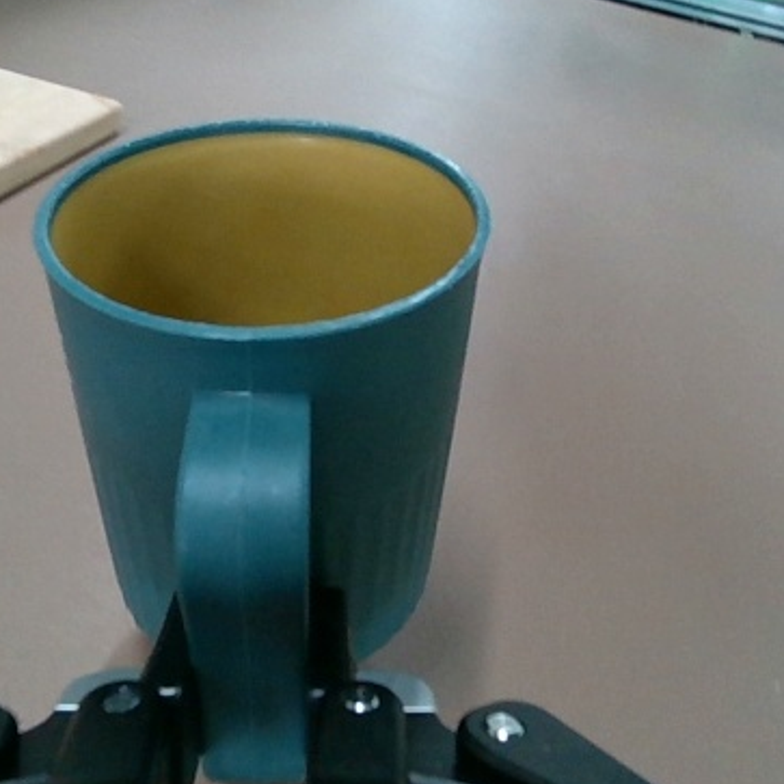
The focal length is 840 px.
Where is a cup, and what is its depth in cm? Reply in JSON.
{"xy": [264, 279], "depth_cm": 18.8}
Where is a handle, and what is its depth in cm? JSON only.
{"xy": [245, 463], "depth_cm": 11.0}
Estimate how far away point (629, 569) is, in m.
0.259
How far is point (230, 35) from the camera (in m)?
0.723
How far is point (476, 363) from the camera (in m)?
0.344
